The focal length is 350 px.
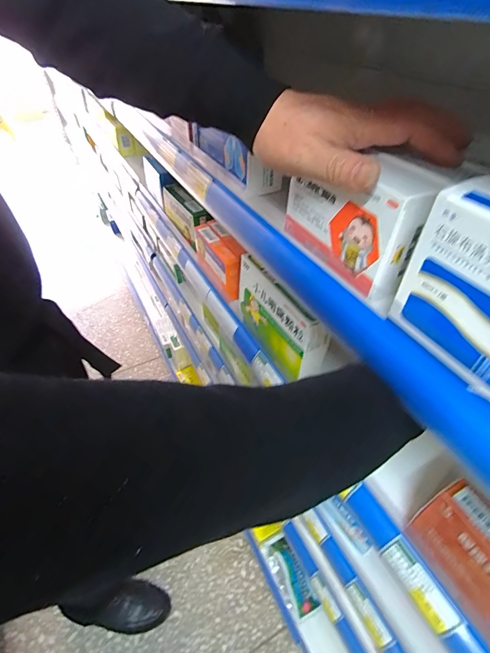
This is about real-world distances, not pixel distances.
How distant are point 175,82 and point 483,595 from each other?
45.2 centimetres

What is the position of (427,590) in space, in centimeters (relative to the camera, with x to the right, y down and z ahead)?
(16.0, 23.1, 30.2)

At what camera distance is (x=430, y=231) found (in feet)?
0.642

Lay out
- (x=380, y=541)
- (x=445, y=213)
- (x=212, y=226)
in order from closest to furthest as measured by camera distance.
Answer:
(x=445, y=213)
(x=380, y=541)
(x=212, y=226)

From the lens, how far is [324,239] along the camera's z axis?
290 millimetres

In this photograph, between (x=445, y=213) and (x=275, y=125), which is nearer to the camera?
(x=445, y=213)

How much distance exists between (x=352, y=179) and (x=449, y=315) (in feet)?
0.344

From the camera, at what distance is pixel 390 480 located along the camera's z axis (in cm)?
34.7

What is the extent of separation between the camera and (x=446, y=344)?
0.211 m

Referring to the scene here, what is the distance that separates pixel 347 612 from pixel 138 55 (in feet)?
2.634

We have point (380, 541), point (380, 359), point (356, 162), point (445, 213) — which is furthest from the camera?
point (380, 541)

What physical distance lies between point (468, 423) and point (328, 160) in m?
0.187

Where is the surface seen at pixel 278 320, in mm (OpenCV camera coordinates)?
(40, -8, 422)

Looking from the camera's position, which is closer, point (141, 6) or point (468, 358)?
point (468, 358)

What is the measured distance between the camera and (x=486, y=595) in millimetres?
259

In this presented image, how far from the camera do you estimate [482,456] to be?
192mm

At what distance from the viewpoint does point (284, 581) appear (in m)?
0.778

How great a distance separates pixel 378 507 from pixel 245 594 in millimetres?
730

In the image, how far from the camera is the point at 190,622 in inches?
32.63

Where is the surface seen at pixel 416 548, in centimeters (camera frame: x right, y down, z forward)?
(15.6, 20.2, 31.4)

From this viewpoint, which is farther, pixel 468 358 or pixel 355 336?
pixel 355 336

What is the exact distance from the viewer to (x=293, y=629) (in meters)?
0.730

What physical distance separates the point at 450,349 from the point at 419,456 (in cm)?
21.3
